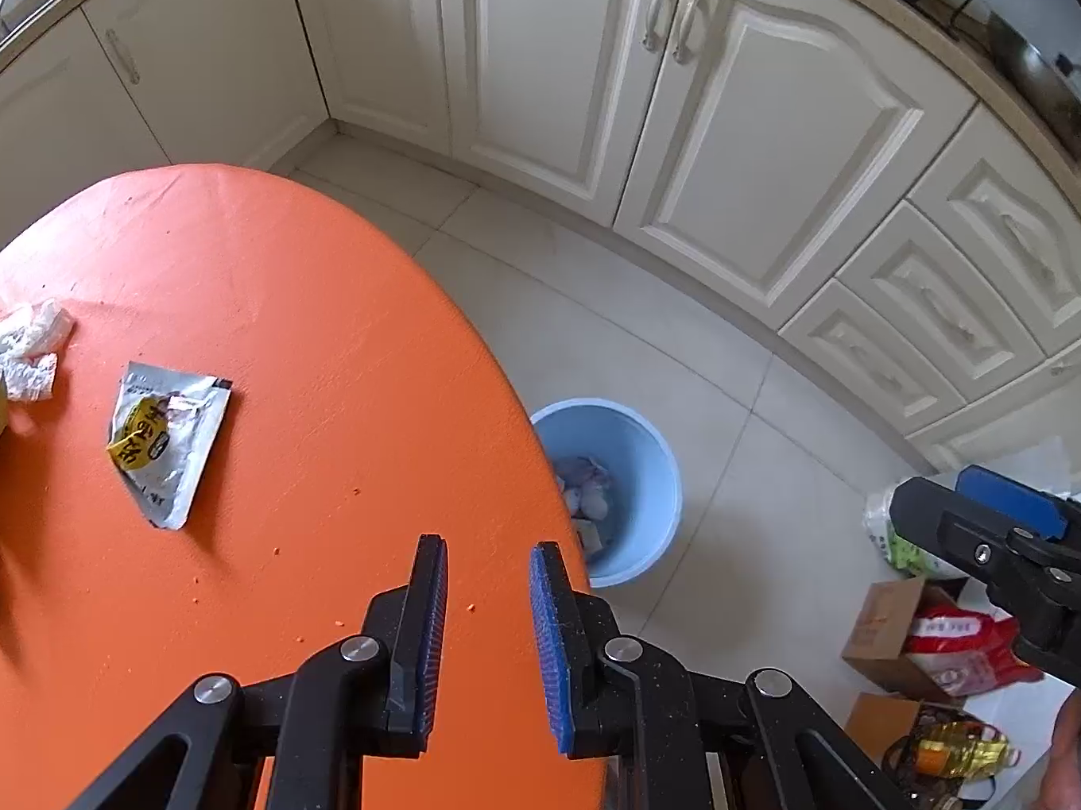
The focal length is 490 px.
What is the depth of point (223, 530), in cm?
15.3
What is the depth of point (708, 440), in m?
0.872
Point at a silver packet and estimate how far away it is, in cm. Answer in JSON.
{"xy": [168, 441], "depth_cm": 15.6}
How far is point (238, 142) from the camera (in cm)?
87.2
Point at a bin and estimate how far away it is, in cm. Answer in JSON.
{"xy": [629, 461], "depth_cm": 71.0}
